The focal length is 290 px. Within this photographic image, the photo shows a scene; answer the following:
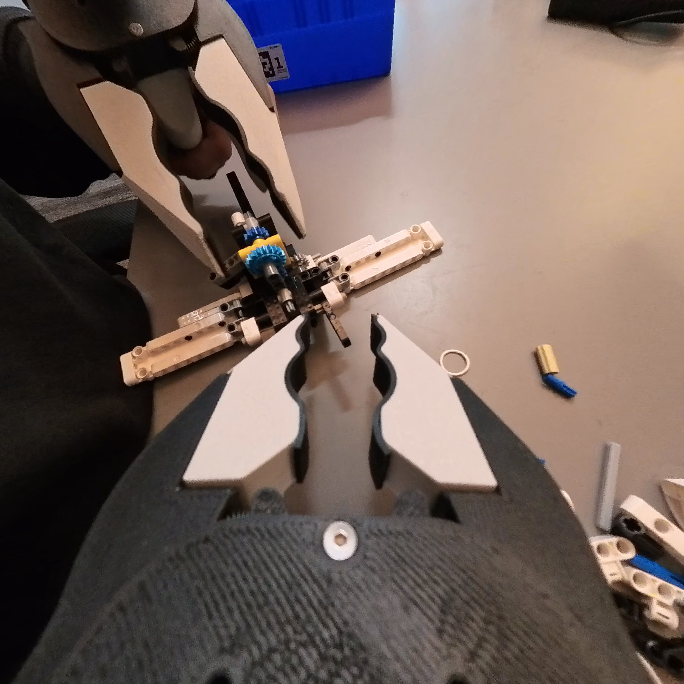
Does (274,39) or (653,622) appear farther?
(274,39)

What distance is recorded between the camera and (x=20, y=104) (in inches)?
8.32

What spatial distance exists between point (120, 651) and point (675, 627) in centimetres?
18.2

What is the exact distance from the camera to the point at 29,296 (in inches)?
5.97

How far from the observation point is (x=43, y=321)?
153 millimetres

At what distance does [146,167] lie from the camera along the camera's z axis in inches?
5.64

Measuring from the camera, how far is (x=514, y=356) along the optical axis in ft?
0.551

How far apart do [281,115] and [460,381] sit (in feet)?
1.205

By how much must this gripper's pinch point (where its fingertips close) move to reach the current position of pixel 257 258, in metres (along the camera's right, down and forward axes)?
(-0.044, -0.029, -0.004)

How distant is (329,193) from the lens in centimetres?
25.4

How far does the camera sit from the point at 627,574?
0.116 metres

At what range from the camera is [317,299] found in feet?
0.546

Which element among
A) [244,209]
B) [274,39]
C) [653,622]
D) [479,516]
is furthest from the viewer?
[274,39]

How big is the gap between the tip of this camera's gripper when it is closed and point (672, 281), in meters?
0.200

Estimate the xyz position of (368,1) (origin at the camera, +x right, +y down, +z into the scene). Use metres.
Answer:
(0.025, -0.316, 0.267)

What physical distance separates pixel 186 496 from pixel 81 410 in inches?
5.41

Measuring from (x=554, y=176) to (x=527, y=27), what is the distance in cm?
24.6

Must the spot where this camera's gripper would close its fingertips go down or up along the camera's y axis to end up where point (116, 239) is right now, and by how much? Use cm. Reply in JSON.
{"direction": "up", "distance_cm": 10.2}

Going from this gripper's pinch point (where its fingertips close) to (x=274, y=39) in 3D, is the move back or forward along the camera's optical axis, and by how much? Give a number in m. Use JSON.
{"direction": "forward", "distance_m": 0.141}

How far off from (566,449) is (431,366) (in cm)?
10.5

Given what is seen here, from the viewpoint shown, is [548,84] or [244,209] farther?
[548,84]

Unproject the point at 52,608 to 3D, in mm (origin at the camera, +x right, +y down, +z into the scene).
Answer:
(-131, 121, 130)

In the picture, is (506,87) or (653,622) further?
(506,87)

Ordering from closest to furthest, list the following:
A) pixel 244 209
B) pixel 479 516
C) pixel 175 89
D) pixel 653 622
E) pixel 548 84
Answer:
1. pixel 479 516
2. pixel 653 622
3. pixel 175 89
4. pixel 244 209
5. pixel 548 84

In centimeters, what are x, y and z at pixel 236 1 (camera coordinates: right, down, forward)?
(-9.9, -31.8, 26.8)

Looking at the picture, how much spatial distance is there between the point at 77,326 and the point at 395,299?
0.197 metres

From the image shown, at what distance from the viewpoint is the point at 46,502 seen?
0.127 metres
